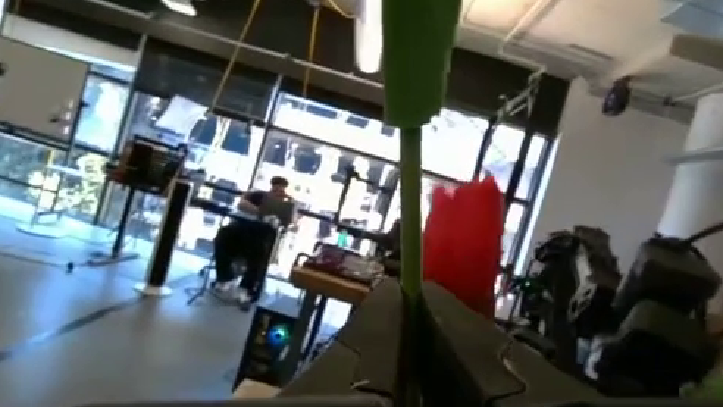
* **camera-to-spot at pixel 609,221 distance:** 15.1 ft.
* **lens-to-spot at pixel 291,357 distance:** 6.3 ft.
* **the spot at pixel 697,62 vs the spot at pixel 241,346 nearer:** The spot at pixel 241,346.
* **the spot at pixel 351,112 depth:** 14.7 ft.
